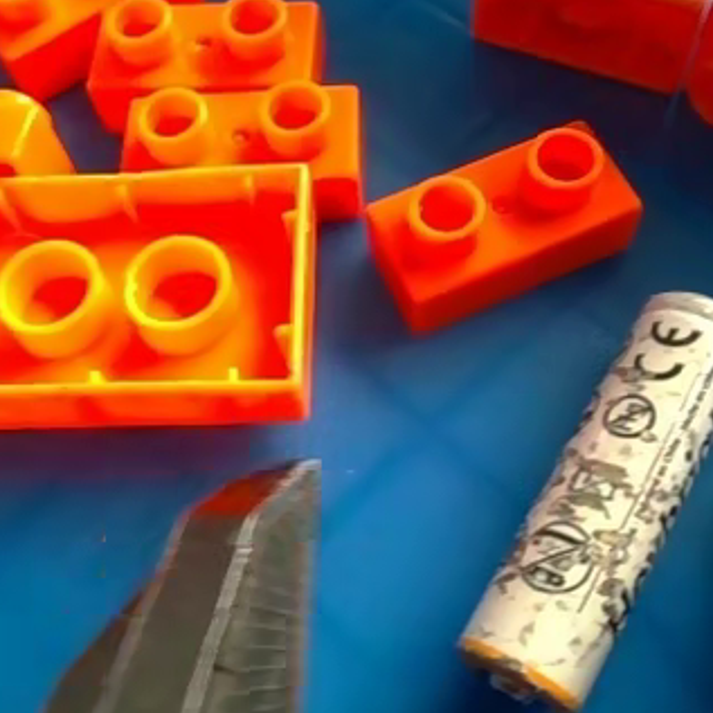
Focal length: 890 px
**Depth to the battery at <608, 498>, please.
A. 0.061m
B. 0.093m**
B

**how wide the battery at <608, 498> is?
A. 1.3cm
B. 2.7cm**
A

